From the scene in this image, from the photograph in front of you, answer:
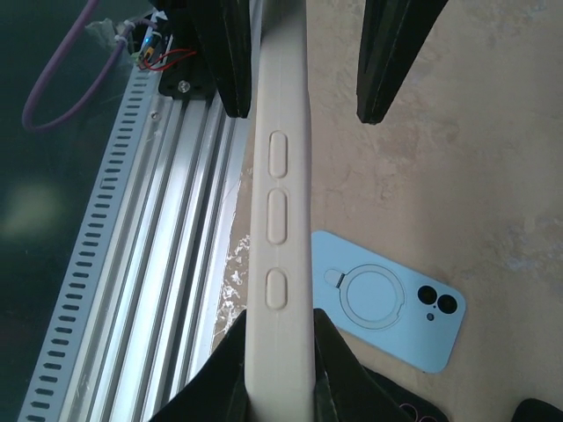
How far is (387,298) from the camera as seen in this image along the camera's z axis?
0.996 feet

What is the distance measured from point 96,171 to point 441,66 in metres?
0.419

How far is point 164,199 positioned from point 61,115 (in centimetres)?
19.4

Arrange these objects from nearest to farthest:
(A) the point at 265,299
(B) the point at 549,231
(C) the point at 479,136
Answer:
(A) the point at 265,299, (B) the point at 549,231, (C) the point at 479,136

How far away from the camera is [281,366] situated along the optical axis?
0.056 meters

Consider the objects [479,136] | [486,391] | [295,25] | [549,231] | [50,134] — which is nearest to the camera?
[295,25]

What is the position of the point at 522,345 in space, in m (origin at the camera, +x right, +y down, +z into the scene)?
(0.204, 0.116, 0.288)

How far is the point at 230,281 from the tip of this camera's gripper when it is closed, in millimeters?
251

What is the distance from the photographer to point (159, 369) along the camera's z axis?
31.8cm

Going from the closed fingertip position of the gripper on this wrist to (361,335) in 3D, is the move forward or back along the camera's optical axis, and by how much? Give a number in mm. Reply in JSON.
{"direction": "forward", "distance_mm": 203}

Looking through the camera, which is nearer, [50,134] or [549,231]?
[549,231]

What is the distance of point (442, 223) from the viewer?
0.332 meters

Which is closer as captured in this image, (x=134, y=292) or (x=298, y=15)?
(x=298, y=15)

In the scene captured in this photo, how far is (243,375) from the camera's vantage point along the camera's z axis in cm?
6.4

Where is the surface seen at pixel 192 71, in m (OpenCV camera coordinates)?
(-0.110, -0.169, 0.421)

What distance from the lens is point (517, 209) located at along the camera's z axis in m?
0.328

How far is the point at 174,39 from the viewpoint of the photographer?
43.8cm

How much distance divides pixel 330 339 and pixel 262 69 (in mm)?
64

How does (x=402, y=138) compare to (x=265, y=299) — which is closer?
(x=265, y=299)

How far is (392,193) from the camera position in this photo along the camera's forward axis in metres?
0.348

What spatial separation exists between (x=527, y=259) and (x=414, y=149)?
147 mm

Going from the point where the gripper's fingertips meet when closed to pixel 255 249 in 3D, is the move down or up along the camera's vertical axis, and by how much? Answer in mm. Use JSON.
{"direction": "up", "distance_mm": 26}

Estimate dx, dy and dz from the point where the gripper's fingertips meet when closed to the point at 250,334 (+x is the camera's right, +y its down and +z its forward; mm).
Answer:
(-6, -12, -37)

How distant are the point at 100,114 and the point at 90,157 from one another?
0.201ft

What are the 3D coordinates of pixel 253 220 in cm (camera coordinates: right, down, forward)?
(-0.5, 0.2, 6.7)

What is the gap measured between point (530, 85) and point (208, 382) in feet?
1.485

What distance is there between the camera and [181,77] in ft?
1.376
